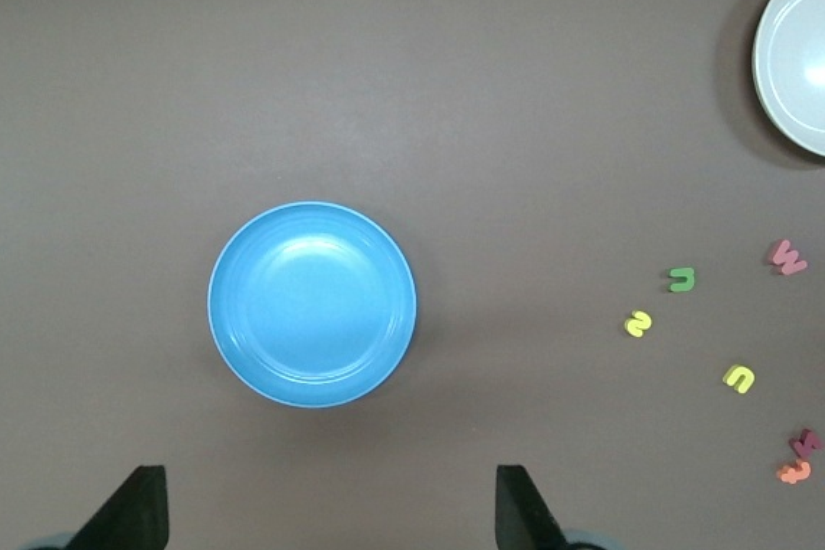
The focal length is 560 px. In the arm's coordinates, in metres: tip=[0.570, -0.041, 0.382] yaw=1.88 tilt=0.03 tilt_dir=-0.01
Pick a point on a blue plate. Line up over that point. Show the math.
Blue plate: at (311, 292)
Spot straight below the gripper: (362, 285)
Gap right in the picture: about -0.049 m
Gap up in the picture: about -0.006 m
Picture right, in the arm's axes = (cos(yaw), sin(yaw)) = (cos(1.88), sin(1.88)) = (-0.304, 0.953)
Picture up, in the arm's axes = (-sin(yaw), cos(yaw)) = (-0.953, -0.304)
Move = gap right * picture right + gap up * picture up = -0.049 * (-0.304, 0.953) + (-0.006) * (-0.953, -0.304) = (0.021, -0.045) m
Goal = tip + move = (0.570, -0.041) + (0.021, -0.045) = (0.591, -0.086) m
Distance to move = sqrt(0.021^2 + (-0.045)^2) = 0.050 m
Lined up already (within 0.02 m)? 0.050 >= 0.02, so no
